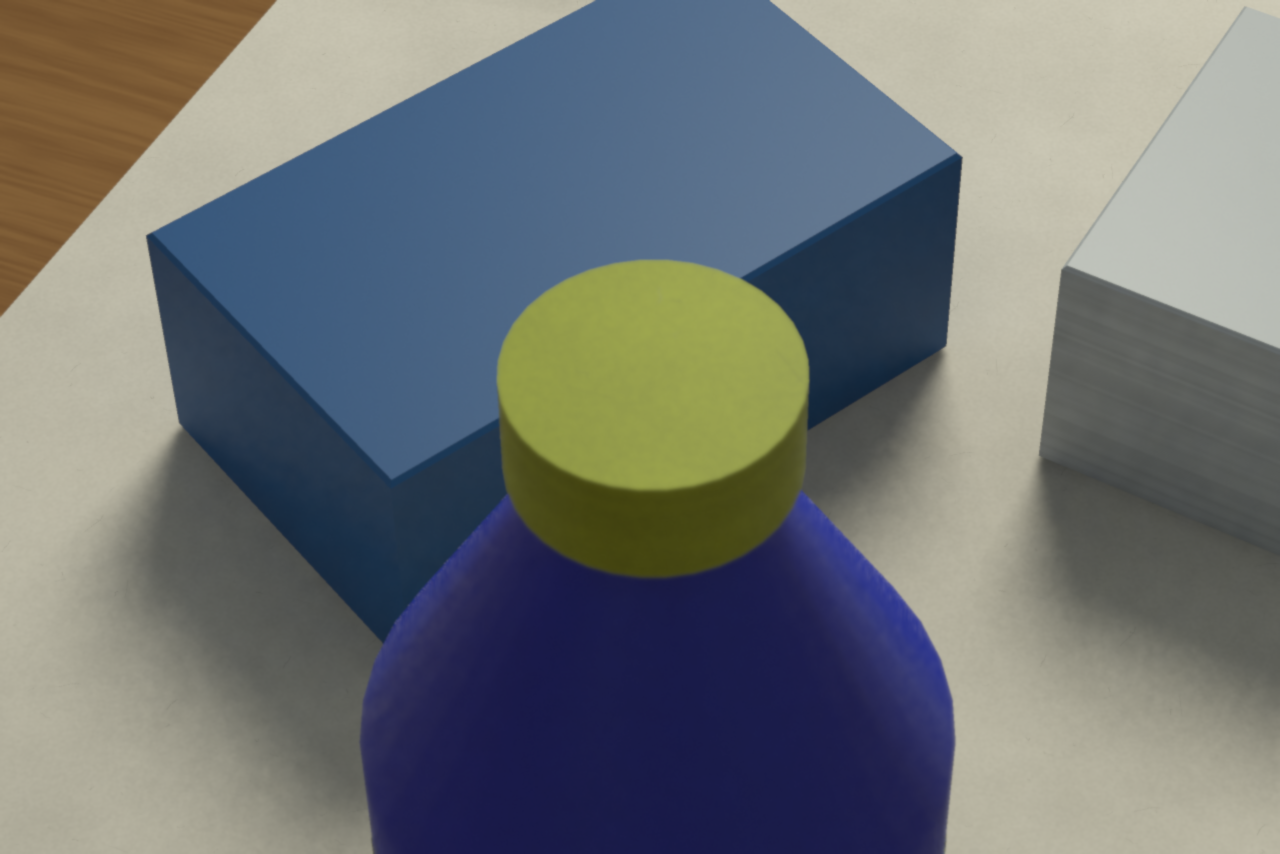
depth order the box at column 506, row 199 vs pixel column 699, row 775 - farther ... The box at column 506, row 199.
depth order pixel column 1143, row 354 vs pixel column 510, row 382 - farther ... Pixel column 1143, row 354.
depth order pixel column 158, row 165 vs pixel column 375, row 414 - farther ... Pixel column 158, row 165.
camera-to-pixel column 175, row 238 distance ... 20.5 in.
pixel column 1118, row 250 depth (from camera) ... 20.4 in.
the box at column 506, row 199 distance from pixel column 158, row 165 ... 4.0 in.
